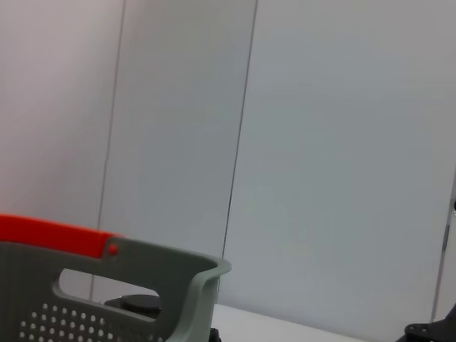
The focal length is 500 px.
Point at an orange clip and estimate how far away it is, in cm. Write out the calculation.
Pixel: (43, 232)
Endpoints: (44, 247), (49, 220)
Span in the image = sqrt((49 - 44)^2 + (247 - 220)^2) = 27 px
Real span ≈ 2.4 cm
Depth = focal length * real span / span in the image = 500 * 2.4 / 27 = 44.4 cm
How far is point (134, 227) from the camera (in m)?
0.69
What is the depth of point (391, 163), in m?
0.85
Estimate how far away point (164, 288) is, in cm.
40.8
